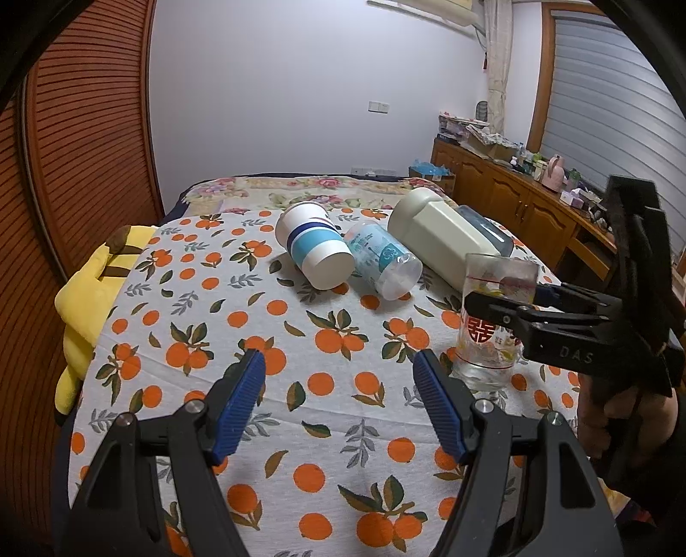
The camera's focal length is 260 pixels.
Question: The point at (452, 148) vs the orange-print tablecloth located at (300, 343): how much deeper into the scene is the first?
Answer: 64.3 inches

Question: The point at (231, 133) vs the point at (182, 340): how much deeper into the scene is the first?
Answer: 57.9 inches

Question: The point at (376, 96) vs the point at (308, 301): how much deeper into the scene is the first?
Answer: 58.0 inches

Question: The point at (323, 148) vs the cream tumbler located at (437, 236): how much deeper into the scene is the first?
Answer: 66.2 inches

Question: Distance of the point at (485, 375) from the lens?
Answer: 6.9 inches

Question: Distance from the cream tumbler located at (437, 236) to the orange-print tablecloth located at (300, 343)?
Answer: 7.5 inches

Question: Any idea how far the point at (376, 96) is from the point at (323, 148)?
Answer: 25.3 inches

